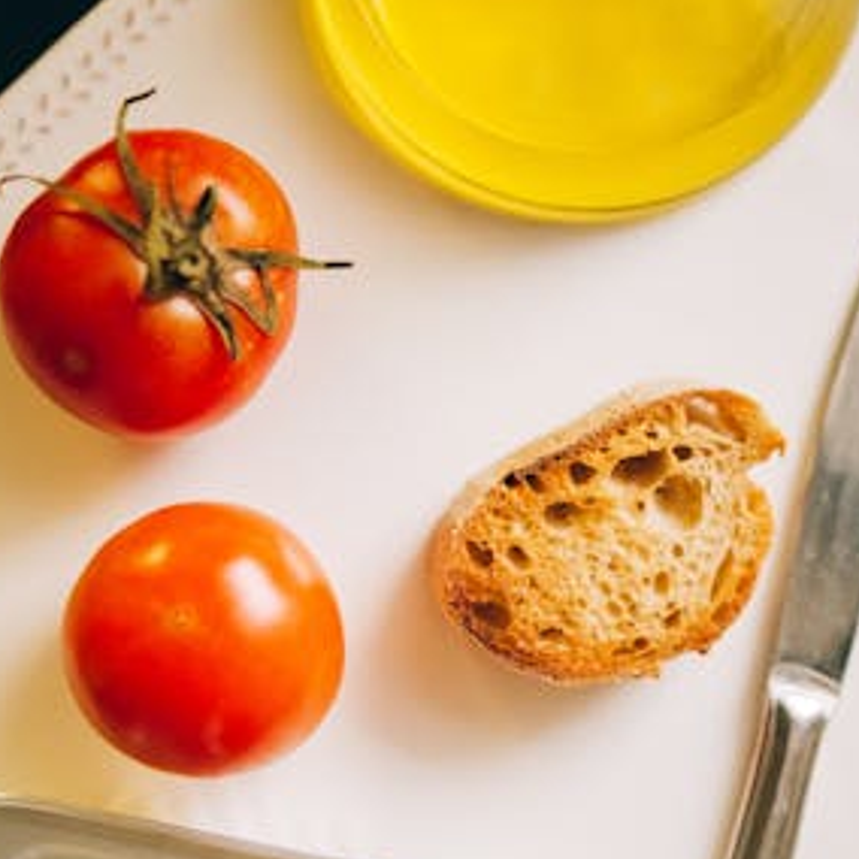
the slice of crusty bread @ 612,536 major axis length ... 6 cm
width of the slice of crusty bread @ 612,536 ... 4 cm
distance from camera to the slice of crusty bread @ 612,536 ... 39 cm
est. distance the ripe red tomato @ 152,282 to the metal butter knife @ 809,645 ... 13 cm
the ripe red tomato @ 152,282 span across ... 5 cm
